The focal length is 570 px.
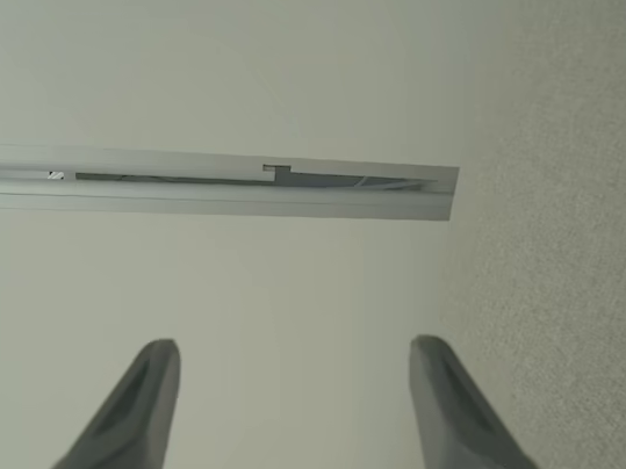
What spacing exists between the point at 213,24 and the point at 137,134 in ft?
0.502

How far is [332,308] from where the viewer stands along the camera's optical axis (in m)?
0.782

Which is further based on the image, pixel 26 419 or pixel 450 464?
pixel 26 419

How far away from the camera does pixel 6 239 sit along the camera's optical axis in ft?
2.356

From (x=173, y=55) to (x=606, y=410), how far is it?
0.602 meters

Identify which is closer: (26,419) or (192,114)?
(192,114)

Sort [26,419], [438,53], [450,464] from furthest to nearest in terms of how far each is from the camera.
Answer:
[26,419]
[438,53]
[450,464]

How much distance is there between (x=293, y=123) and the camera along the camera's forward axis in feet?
2.329

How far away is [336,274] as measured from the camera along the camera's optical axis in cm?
76.9

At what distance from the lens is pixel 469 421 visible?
82 millimetres

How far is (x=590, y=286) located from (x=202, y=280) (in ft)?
1.954

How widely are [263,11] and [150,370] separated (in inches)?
24.94

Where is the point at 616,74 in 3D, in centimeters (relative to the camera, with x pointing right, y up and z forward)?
(11.2, 5.9, 22.4)

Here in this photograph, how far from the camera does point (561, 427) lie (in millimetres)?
225

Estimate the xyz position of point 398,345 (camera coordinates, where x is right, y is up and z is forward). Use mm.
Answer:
(121, -157, 801)

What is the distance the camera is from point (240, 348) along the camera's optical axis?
789mm

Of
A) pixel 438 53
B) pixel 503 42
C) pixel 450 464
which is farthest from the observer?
pixel 438 53

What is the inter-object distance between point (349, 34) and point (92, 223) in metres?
0.388

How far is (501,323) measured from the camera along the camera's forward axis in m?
0.295

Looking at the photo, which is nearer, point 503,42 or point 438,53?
point 503,42

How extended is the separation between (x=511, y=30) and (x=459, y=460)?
0.297 meters

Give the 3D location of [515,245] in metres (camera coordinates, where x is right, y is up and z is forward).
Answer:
(0.100, -0.006, 0.290)

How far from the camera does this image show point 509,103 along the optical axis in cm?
31.8
